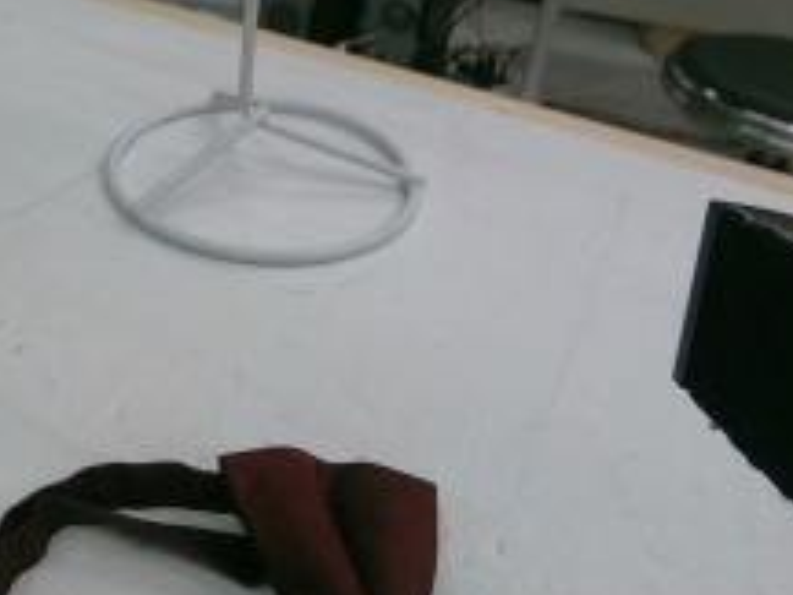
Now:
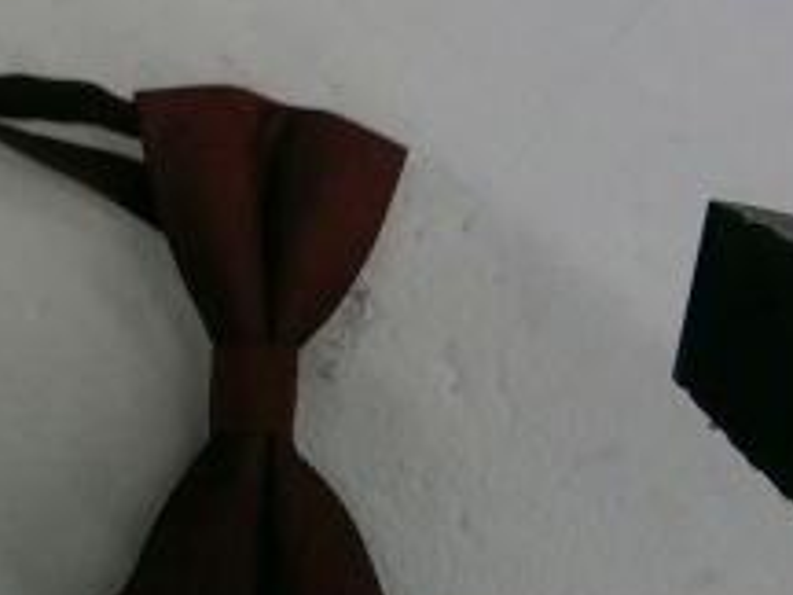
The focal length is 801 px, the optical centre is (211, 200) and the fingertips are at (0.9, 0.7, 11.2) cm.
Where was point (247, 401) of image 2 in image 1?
out of view
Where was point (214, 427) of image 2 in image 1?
out of view
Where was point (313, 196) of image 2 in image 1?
[379, 524]
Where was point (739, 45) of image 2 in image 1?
[644, 387]
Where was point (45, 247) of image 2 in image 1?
out of view
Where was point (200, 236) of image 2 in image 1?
[301, 559]
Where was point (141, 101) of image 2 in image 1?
[224, 463]
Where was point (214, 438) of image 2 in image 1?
out of view
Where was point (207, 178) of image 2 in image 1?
[294, 512]
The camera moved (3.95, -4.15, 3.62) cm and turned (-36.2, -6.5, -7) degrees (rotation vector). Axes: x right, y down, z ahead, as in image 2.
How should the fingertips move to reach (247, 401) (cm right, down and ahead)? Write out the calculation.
Match in image 1: out of view, so can't triangulate
Depth by eye ≈ 14.2 cm
Right of the camera = (x − centre x) × depth ÷ focal length = (247 − 211) × 14.2 ÷ 801 = 0.6 cm
Down from the camera = (y − centre y) × depth ÷ focal length = (401 − 200) × 14.2 ÷ 801 = 3.6 cm
Offset = (right, down, depth) − fingertips = (0.6, 3.6, 14.2) − (0.9, 0.7, 11.2) = (-0.3, 2.9, 3.0) cm
Is that point where the fingertips would close? no
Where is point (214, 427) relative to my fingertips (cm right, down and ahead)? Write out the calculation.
Match in image 1: out of view, so can't triangulate
Depth by eye ≈ 14.2 cm
Right of the camera = (x − centre x) × depth ÷ focal length = (214 − 211) × 14.2 ÷ 801 = 0.1 cm
Down from the camera = (y − centre y) × depth ÷ focal length = (427 − 200) × 14.2 ÷ 801 = 4.0 cm
Offset = (right, down, depth) − fingertips = (0.1, 4.0, 14.2) − (0.9, 0.7, 11.2) = (-0.8, 3.3, 3.0) cm
Is that point where the fingertips would close? no
